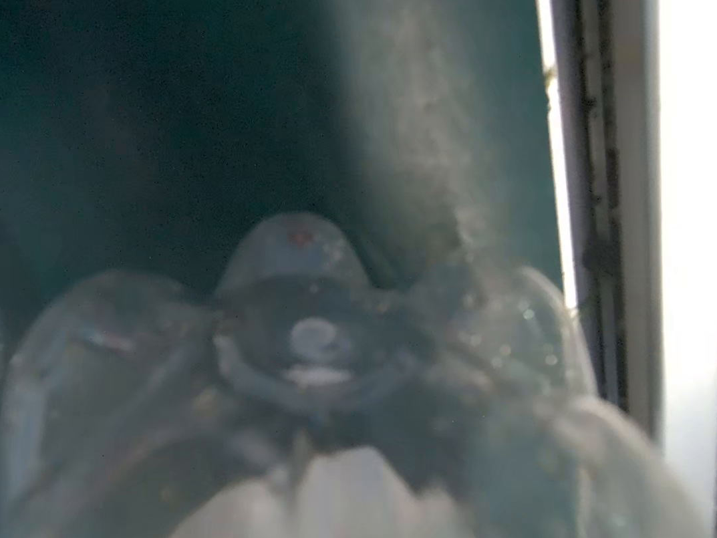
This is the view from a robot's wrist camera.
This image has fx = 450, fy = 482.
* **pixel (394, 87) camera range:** 0.063 m
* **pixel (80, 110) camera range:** 0.065 m
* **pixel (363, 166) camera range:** 0.067 m
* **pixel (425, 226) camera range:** 0.071 m
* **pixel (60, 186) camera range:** 0.069 m
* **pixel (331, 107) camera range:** 0.064 m
